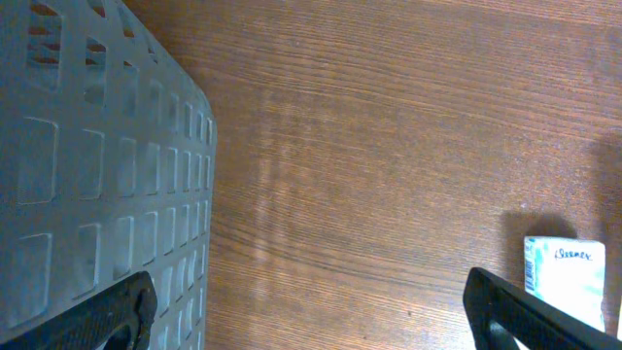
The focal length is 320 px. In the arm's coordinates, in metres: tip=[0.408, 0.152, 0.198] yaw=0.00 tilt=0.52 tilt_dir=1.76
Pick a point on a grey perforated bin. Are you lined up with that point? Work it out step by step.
Grey perforated bin: pixel (109, 126)
Where the gripper would land: (334, 222)
Gap right in the picture: about -0.096 m
Gap up in the picture: about 0.058 m
Picture right, in the arm's axes = (cos(yaw), sin(yaw)) = (cos(0.00), sin(0.00)) = (1.000, 0.000)
Picture up, in the arm's axes = (-sin(yaw), cos(yaw)) = (0.000, 1.000)
Move = gap right * picture right + gap up * picture up = -0.096 * (1.000, 0.000) + 0.058 * (0.000, 1.000) = (-0.096, 0.058) m
New position = tip + move = (0.408, 0.152) + (-0.096, 0.058) = (0.312, 0.210) m
Distance to move = sqrt((-0.096)^2 + 0.058^2) = 0.112 m
Lined up (within 0.02 m)? 0.112 >= 0.02, so no
